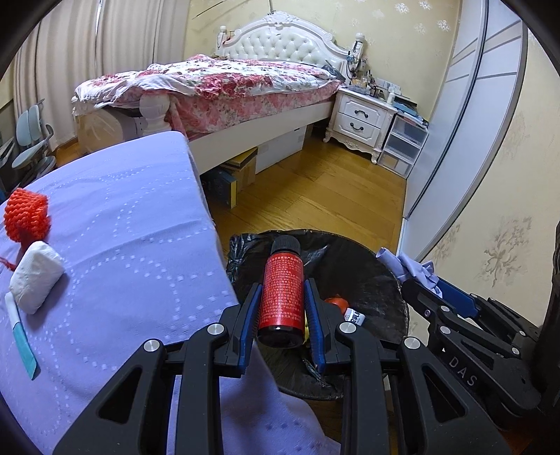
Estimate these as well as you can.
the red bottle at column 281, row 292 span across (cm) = 2.2
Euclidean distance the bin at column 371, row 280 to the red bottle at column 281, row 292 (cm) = 29.3
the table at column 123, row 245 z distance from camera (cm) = 14.6
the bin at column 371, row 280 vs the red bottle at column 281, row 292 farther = bin
